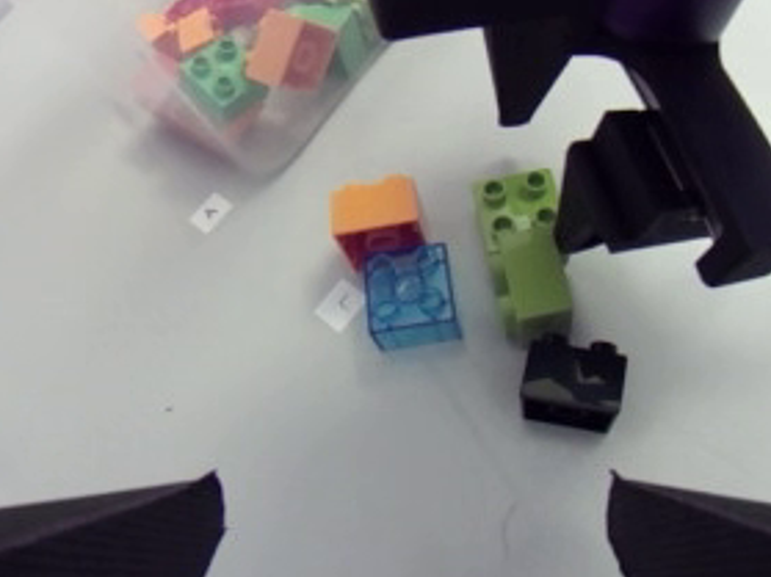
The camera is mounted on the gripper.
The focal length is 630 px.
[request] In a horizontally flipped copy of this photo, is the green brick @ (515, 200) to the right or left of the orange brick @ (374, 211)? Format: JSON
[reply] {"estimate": "left"}
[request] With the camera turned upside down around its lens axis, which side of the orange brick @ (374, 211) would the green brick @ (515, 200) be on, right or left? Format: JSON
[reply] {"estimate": "left"}
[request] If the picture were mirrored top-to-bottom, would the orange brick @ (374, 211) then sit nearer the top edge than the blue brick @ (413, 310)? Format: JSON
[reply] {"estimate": "no"}
